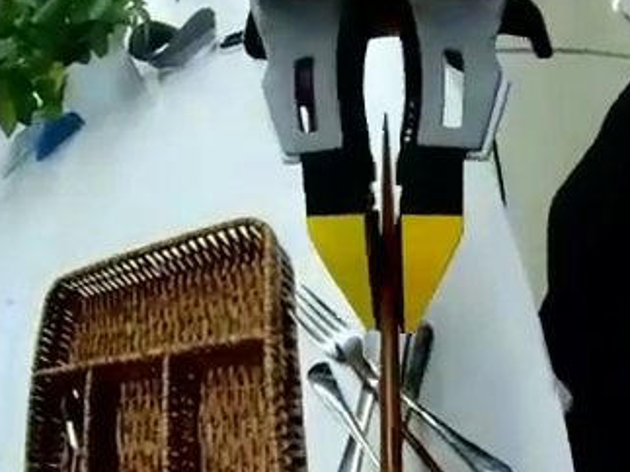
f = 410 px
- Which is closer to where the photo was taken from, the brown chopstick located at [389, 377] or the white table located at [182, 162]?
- The brown chopstick is the nearer one.
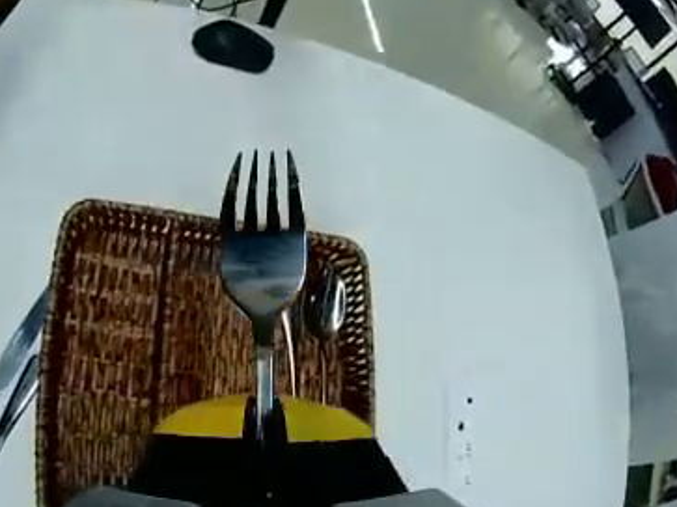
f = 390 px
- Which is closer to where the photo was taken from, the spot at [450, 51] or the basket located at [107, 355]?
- The basket located at [107, 355] is the nearer one.
